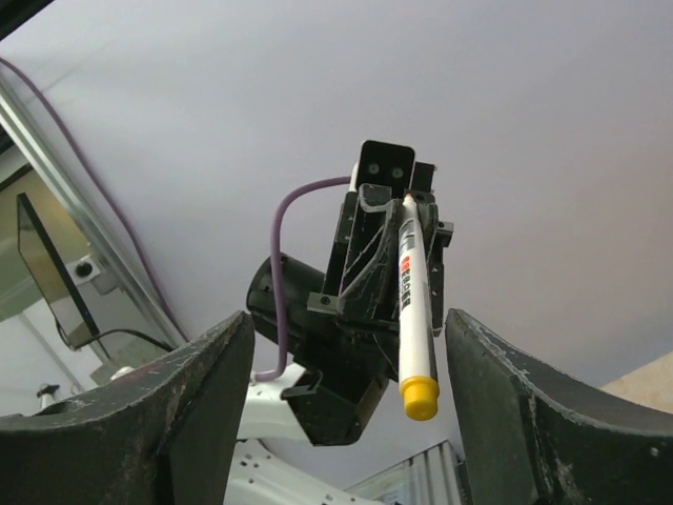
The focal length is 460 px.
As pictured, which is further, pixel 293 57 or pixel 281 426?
pixel 293 57

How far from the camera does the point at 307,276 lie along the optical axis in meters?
0.380

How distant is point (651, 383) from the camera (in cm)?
62.2

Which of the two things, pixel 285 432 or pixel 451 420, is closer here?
pixel 285 432

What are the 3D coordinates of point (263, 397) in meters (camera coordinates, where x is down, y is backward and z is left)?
(0.129, -0.407, 0.065)

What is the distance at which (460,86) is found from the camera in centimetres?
65.4

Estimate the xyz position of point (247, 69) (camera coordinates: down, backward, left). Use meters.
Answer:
(-0.273, -0.690, 0.132)

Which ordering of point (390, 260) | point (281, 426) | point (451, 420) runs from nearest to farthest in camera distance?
point (390, 260) < point (281, 426) < point (451, 420)

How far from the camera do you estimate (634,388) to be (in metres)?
0.633

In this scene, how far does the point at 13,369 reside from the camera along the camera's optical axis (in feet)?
11.303

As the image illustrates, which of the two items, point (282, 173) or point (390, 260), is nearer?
point (390, 260)

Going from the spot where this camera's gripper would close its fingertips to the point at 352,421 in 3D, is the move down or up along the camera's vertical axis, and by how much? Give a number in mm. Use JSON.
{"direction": "down", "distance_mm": 117}

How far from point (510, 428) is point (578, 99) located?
2.253 ft

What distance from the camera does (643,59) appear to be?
0.614 m

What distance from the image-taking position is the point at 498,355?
0.325 ft

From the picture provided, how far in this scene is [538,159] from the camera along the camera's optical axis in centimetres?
66.2

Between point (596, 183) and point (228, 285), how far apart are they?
1.978 ft

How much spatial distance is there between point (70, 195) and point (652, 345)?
97.4cm

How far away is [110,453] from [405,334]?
9.2 centimetres

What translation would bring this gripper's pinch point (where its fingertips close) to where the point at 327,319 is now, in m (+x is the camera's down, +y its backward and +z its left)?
(0.032, -0.214, 0.012)

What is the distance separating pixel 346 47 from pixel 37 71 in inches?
19.19

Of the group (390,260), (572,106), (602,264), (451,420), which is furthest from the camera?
(451,420)

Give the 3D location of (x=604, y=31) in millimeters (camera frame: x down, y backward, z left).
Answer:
(-311, -613, -376)

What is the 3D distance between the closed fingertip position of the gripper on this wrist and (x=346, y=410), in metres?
0.245

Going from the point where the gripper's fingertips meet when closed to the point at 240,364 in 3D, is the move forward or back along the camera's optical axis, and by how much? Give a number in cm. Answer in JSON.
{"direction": "back", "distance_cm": 2.1}

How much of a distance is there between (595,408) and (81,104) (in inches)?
33.10

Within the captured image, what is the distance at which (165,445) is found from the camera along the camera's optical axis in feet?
0.264
